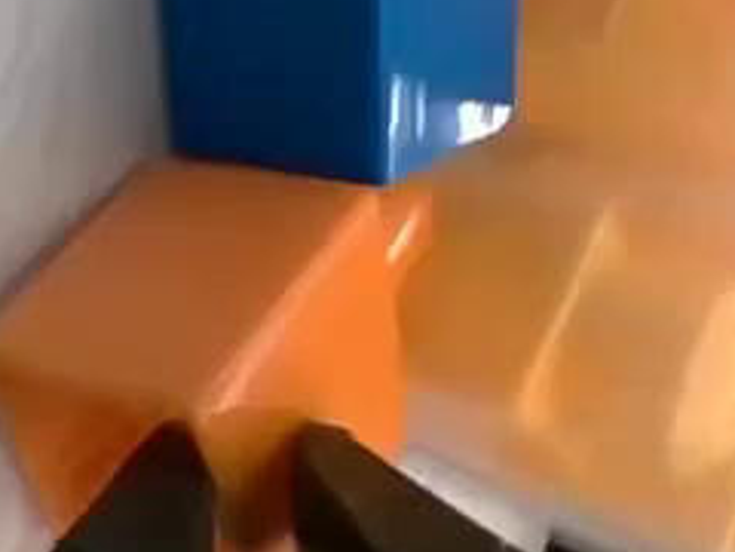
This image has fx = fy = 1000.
Camera-to-surface at x=384, y=78 range, in centimetres? Leave out the unit. Answer: 11.3
Camera-to-orange block seen at x=185, y=354 range, in centimetres? Leave out the unit. Answer: 9.8
Camera-to-surface at x=727, y=345 range, in centimetres? Leave out the unit. Answer: 13.9
Camera-to-surface at x=32, y=369 range, in centimetres? Leave out the unit. Answer: 9.9
Camera-to-surface at x=381, y=360 range, in centimetres? Leave out the unit. Answer: 12.5
Camera-to-surface at x=659, y=535 range, in centimetres? Leave out the unit. Answer: 14.1
